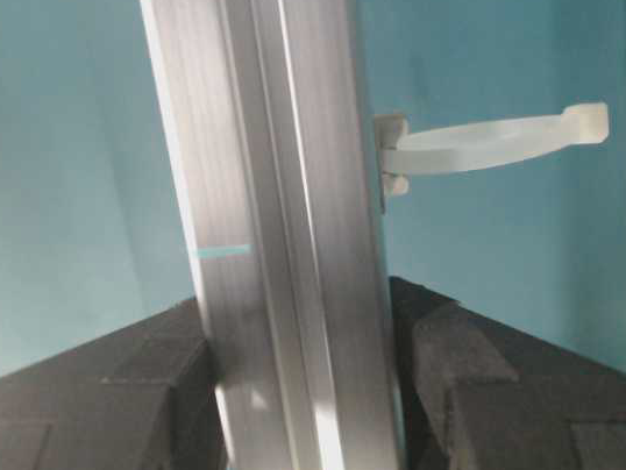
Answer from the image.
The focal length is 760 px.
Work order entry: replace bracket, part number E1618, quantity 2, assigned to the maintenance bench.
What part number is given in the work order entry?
E1618
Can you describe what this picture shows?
A long, shiny silver metal object stretches down between dark gripper fingers, with a curved whitish piece beside it and a blue-green surface behind.
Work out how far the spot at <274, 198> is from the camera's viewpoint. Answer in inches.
4.3 inches.
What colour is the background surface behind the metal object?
Blue-green
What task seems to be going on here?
A gripper seems to be holding or closing in on a long, shiny metal object, though the exact task isn't clear.
